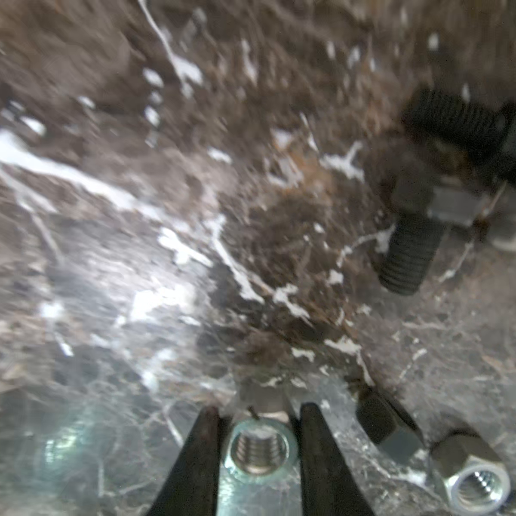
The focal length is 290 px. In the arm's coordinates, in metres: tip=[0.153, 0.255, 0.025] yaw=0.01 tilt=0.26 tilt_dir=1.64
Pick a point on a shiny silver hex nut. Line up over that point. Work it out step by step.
Shiny silver hex nut: pixel (260, 449)
Spot straight below the gripper: (261, 421)
Gap right in the image ≈ 0.000 m
Gap up in the image ≈ -0.004 m
Image right, in the arm's axes = (cos(yaw), sin(yaw)) = (cos(0.01), sin(0.01)) = (1.000, 0.010)
Image up, in the arm's axes = (-sin(yaw), cos(yaw)) = (-0.010, 1.000)
Move = gap right * image right + gap up * image up = 0.000 * (1.000, 0.010) + (-0.004) * (-0.010, 1.000) = (0.000, -0.004) m
New position = tip + move = (0.153, 0.255) + (0.000, -0.004) = (0.153, 0.251) m
Distance to move = sqrt(0.000^2 + (-0.004)^2) = 0.004 m
Lined up before the move (within 0.02 m)? 0.004 < 0.02, so yes
